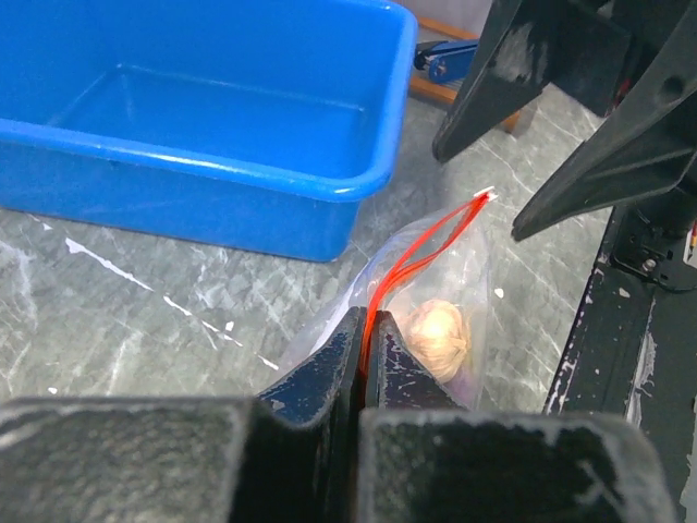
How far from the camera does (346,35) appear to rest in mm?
529

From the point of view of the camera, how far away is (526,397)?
37.3cm

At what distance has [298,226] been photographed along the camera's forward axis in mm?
388

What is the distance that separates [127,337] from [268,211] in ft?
0.49

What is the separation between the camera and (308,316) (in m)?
0.41

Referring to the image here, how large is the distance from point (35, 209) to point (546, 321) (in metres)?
0.47

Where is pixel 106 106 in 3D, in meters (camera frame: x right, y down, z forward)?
(-0.272, -0.175, 0.556)

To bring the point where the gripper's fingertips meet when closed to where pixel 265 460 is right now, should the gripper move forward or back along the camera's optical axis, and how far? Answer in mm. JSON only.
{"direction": "back", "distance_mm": 110}

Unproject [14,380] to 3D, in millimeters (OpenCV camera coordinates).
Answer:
(-241, 87, 361)

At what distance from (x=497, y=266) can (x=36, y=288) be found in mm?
407

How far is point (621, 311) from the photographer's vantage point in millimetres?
428

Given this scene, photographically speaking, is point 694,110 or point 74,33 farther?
point 74,33

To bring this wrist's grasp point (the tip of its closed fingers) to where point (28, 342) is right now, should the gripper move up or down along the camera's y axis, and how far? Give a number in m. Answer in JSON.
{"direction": "down", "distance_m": 0.044}

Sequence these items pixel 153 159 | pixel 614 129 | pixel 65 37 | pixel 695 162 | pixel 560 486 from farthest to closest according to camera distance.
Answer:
pixel 65 37
pixel 695 162
pixel 153 159
pixel 614 129
pixel 560 486

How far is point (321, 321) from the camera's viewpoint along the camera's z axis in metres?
0.41

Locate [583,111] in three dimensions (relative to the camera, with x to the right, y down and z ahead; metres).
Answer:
(0.335, -0.214, 0.640)

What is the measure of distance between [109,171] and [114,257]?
0.317ft

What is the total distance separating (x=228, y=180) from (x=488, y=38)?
0.20 metres

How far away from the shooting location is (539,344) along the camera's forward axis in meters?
0.40

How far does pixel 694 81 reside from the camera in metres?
0.15

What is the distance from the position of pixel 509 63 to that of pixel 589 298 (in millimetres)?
304

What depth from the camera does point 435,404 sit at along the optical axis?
77 mm

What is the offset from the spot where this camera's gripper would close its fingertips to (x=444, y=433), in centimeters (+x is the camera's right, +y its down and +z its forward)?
(-0.1, -0.6, -11.7)

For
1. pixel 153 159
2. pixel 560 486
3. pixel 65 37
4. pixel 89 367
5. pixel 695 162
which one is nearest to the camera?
pixel 560 486

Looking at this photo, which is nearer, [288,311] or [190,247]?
[288,311]

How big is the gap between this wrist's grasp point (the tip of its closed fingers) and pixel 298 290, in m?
0.28

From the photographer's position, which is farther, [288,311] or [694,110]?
[288,311]
